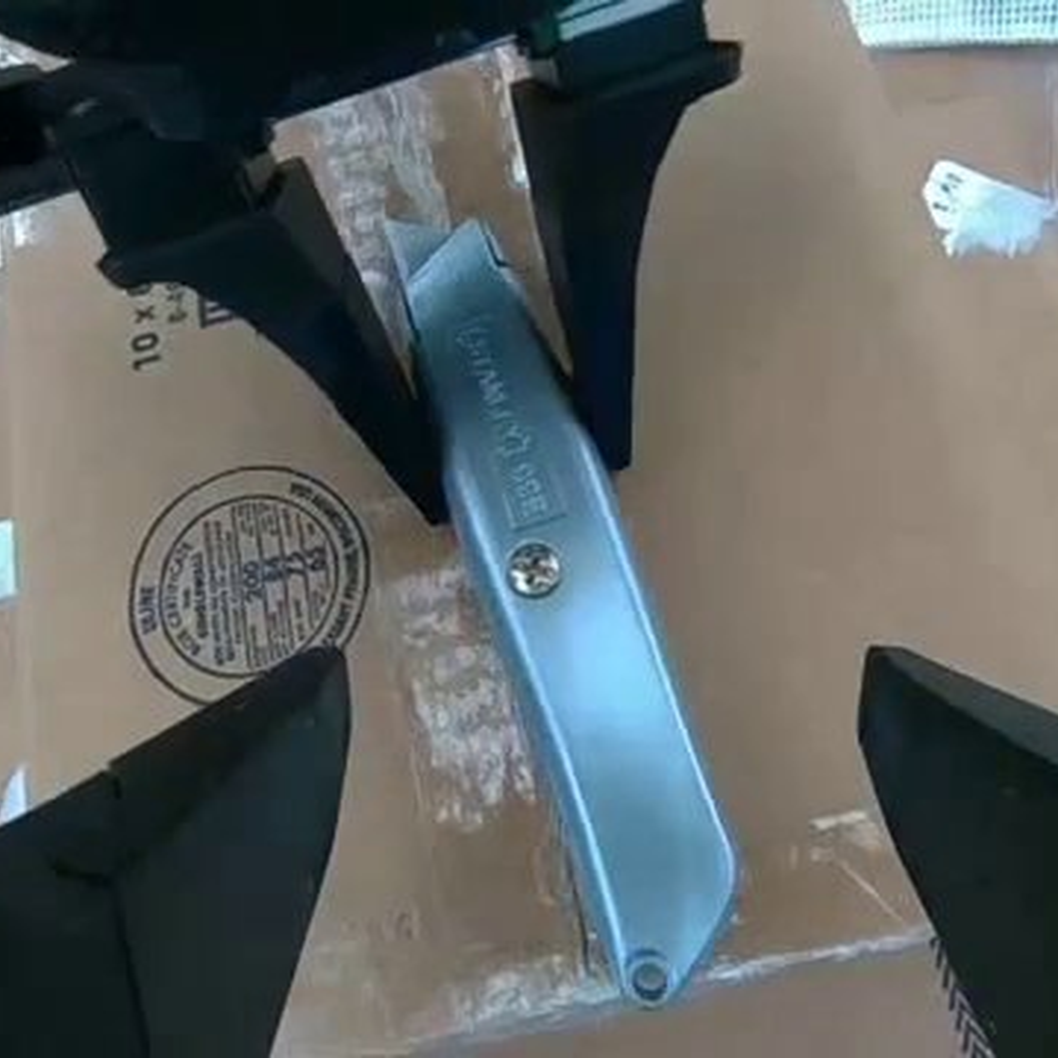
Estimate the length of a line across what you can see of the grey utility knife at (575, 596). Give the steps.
True span ≈ 2.6 cm
Endpoints: (496, 624), (635, 576)
Span in pixels = √((635 − 496)² + (624 − 576)²) = 147 px
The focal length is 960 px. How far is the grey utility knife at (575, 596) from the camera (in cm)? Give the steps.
Depth = focal length × true span ÷ span in pixels = 960 × 2.6 ÷ 147 = 17.0 cm
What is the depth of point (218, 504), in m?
0.210
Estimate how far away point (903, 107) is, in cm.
31.8
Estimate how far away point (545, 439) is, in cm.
17.9
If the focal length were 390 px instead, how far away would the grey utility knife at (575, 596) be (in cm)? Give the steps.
Depth = focal length × true span ÷ span in pixels = 390 × 2.6 ÷ 147 = 6.9 cm
